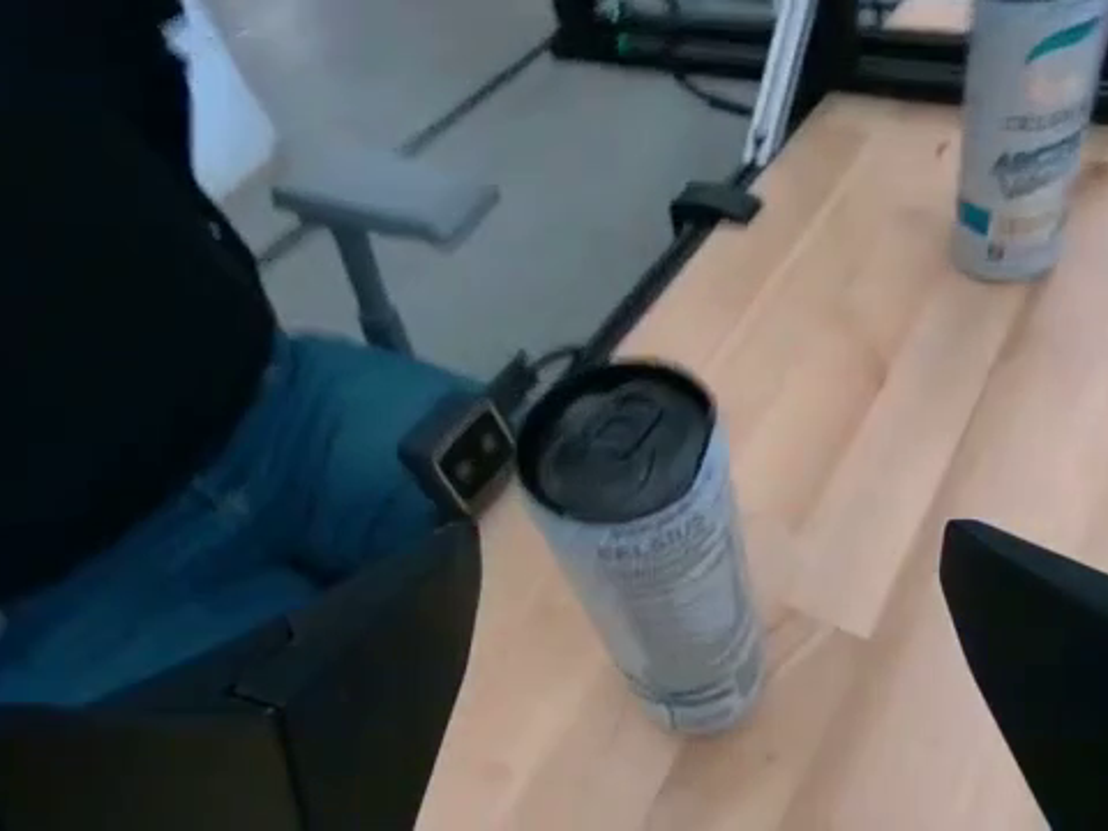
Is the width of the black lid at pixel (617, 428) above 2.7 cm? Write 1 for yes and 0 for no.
1

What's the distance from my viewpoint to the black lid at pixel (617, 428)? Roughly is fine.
About 20 cm.

